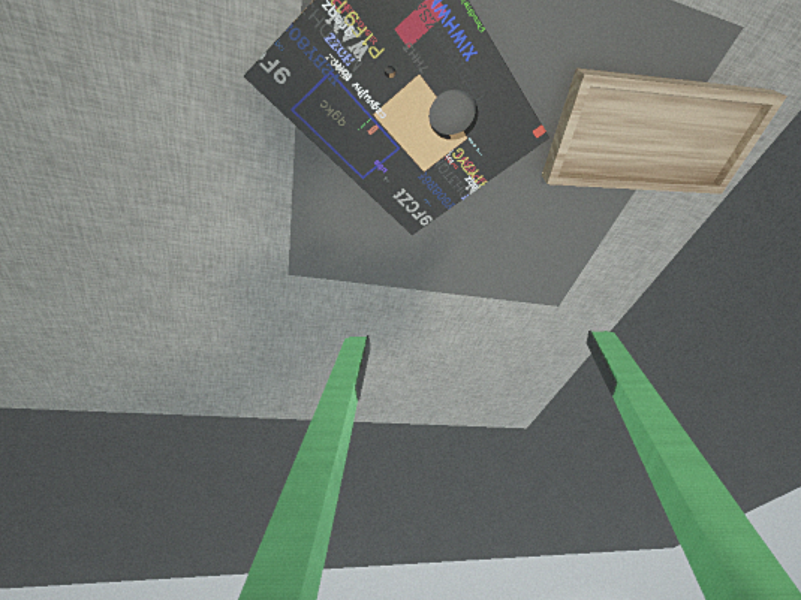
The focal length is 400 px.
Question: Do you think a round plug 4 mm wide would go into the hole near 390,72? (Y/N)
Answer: Y

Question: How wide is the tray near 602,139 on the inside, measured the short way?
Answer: ~69 mm

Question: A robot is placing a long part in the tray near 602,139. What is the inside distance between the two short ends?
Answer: ~150 mm

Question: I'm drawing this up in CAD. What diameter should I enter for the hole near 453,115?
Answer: ~36 mm

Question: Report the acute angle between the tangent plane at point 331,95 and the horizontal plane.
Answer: ~0 degrees

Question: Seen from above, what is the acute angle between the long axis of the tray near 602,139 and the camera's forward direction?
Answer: ~84 degrees

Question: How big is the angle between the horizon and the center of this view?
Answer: ~44 degrees

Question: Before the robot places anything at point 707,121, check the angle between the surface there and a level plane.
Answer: ~0 degrees

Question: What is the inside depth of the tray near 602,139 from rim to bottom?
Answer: ~8 mm

